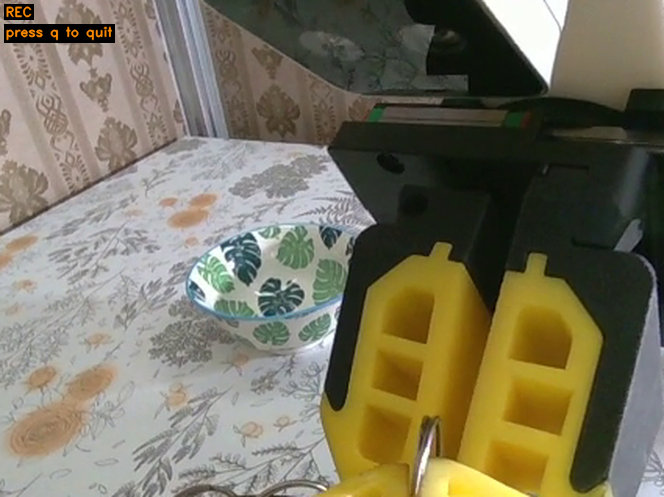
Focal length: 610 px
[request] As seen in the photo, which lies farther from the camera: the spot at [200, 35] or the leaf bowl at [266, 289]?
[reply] spot at [200, 35]
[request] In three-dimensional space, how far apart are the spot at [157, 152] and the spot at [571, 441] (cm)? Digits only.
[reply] 79.0
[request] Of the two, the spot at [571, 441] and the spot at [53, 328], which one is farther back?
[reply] spot at [53, 328]
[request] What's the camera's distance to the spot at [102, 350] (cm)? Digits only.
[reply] 45.3
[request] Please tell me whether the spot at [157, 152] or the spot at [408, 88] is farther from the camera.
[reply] spot at [157, 152]
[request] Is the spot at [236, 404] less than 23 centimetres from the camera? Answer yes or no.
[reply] no
